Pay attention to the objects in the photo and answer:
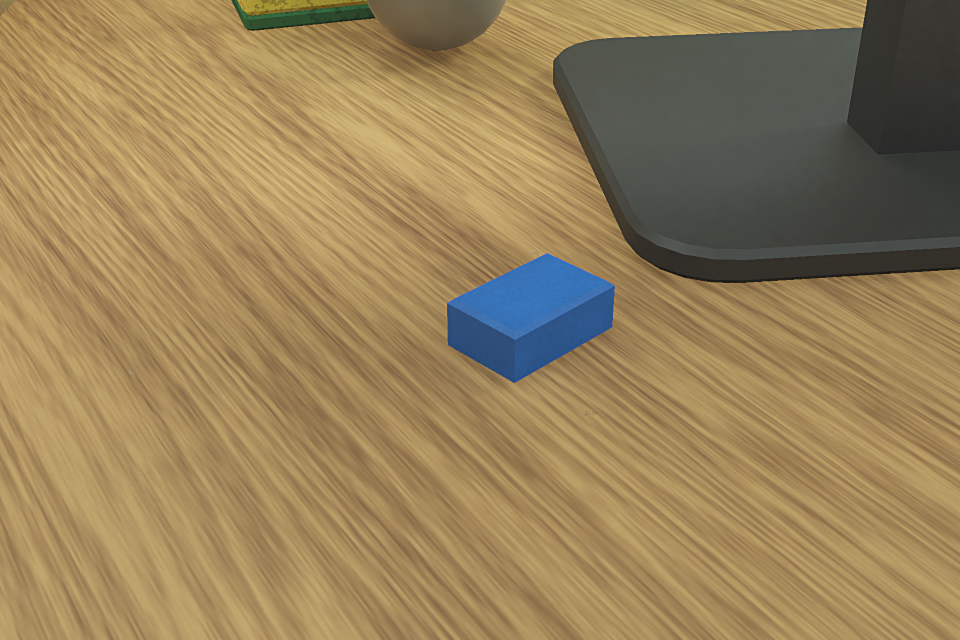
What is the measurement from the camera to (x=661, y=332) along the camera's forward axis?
297 millimetres

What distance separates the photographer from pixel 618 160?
14.12 inches

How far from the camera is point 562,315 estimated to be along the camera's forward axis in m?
0.280

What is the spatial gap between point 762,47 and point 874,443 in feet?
0.732

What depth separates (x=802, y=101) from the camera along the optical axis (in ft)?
1.305

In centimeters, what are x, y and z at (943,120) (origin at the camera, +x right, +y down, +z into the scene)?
(13.7, -5.9, 35.8)

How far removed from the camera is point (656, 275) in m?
0.321

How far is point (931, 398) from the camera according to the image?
273 mm

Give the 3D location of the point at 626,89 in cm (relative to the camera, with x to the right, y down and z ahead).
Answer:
(4.9, -7.7, 40.7)

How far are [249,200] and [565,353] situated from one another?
0.402ft

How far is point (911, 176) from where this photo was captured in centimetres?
34.9

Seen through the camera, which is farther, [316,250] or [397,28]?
[397,28]

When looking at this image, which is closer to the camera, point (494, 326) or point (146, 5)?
point (494, 326)

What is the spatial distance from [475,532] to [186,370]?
0.088 metres

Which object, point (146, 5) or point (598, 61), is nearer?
point (598, 61)

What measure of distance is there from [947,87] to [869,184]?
39mm

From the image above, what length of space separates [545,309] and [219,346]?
0.260 feet

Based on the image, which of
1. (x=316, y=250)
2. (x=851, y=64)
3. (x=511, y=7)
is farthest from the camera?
(x=511, y=7)

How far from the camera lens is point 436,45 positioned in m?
0.456

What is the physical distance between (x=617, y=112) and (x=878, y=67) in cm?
8.0

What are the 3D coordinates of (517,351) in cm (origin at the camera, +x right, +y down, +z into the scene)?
(0.8, 0.7, 27.3)

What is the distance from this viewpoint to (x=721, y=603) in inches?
8.63

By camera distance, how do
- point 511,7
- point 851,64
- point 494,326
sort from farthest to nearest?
1. point 511,7
2. point 851,64
3. point 494,326
